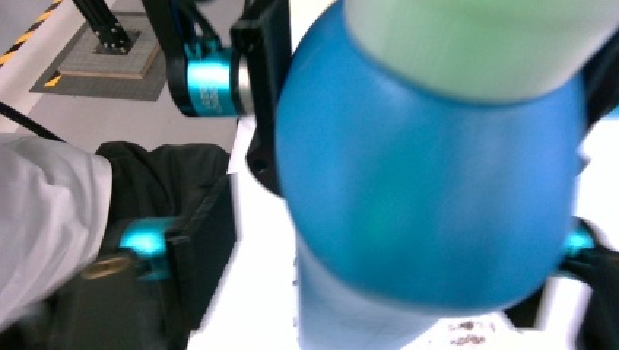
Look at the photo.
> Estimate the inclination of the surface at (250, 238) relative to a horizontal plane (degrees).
0
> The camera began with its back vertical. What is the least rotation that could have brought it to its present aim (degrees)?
59
